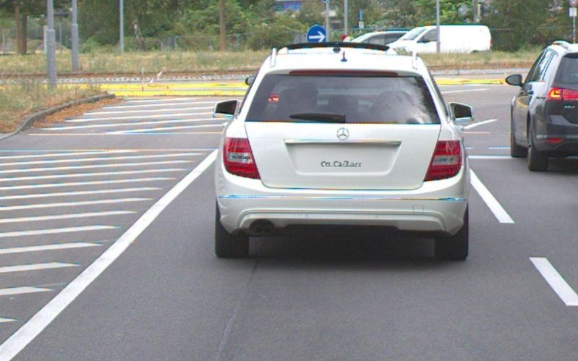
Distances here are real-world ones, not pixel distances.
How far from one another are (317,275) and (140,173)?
10.7m

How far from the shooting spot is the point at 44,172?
1057 inches

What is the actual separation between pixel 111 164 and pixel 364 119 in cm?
1187

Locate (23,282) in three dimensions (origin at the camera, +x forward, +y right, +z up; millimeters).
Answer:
(15536, -1653, -629)

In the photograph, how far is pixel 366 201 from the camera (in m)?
16.3

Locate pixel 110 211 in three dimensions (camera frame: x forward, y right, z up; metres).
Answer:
(21.53, -1.55, -0.27)

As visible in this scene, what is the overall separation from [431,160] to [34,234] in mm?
4041

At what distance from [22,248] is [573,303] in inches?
183

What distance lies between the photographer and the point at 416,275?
53.7ft

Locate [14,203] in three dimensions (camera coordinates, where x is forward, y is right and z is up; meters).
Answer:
(22.39, -2.46, -0.20)

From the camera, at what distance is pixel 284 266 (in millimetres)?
16641

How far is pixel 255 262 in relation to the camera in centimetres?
1686

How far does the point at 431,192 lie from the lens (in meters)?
16.3

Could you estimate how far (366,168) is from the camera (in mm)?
16287

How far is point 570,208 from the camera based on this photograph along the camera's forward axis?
73.2 ft

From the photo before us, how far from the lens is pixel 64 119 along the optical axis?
37410 mm
